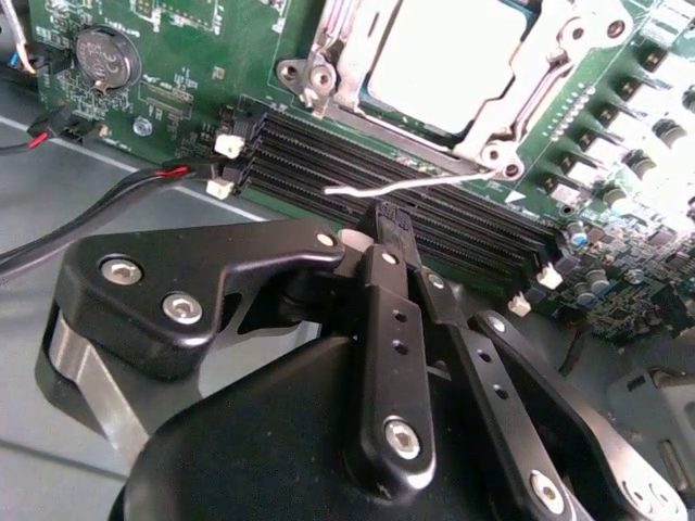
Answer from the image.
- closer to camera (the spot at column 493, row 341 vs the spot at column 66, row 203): spot at column 493, row 341
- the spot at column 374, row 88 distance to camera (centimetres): 15.0
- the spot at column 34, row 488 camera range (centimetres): 10.2
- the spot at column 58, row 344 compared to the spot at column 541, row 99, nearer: spot at column 58, row 344
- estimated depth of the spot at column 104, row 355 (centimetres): 6.9
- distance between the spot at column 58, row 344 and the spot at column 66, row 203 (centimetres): 11.2
